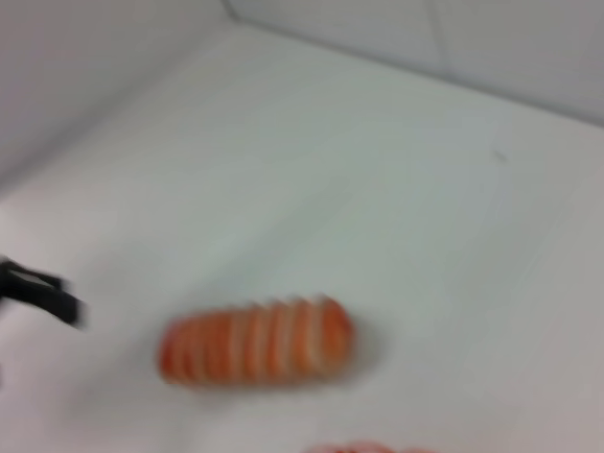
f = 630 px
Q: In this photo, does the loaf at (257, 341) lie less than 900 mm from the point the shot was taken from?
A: Yes
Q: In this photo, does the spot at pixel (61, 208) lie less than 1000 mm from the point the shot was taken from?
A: Yes
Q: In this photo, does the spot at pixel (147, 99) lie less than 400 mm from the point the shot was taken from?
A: No
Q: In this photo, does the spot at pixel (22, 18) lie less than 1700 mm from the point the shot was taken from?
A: Yes
